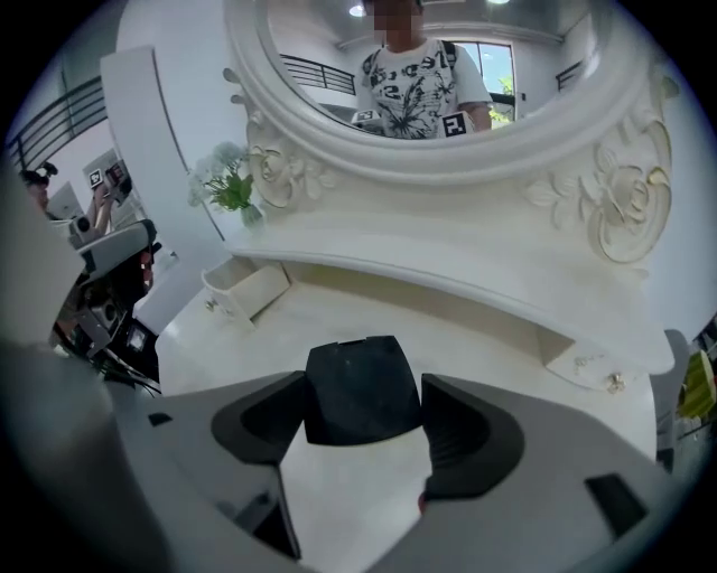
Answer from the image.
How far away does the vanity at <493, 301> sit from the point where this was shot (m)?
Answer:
about 0.112m
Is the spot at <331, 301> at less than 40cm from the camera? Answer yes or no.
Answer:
yes
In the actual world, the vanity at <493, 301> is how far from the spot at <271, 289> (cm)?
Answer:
about 29.4cm
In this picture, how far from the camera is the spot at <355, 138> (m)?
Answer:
about 0.162m
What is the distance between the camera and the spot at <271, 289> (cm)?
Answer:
about 26.3cm
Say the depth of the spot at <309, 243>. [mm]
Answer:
about 206mm
